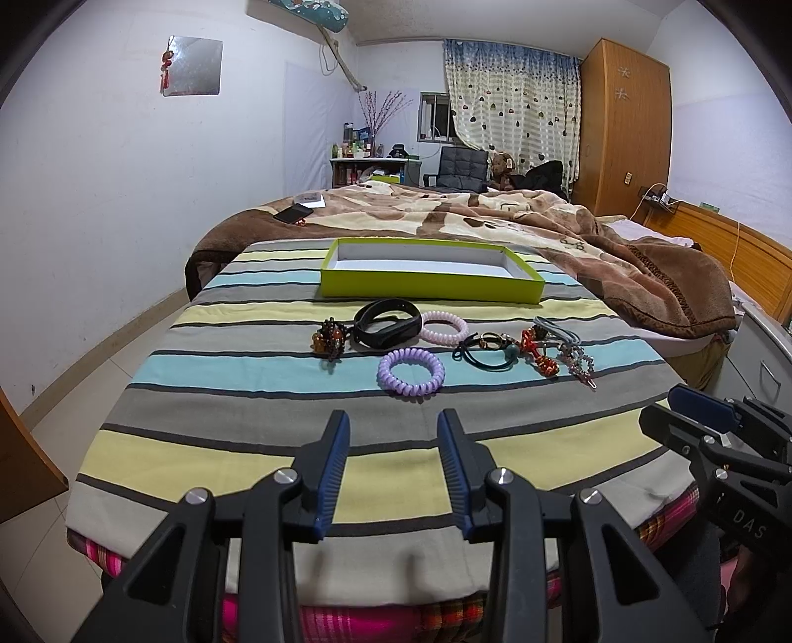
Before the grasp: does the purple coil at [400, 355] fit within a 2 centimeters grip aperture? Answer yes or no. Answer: No.
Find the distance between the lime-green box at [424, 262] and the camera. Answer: About 46.2 centimeters from the camera.
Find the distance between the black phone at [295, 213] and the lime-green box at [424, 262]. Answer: Looks like 70.3 centimeters.
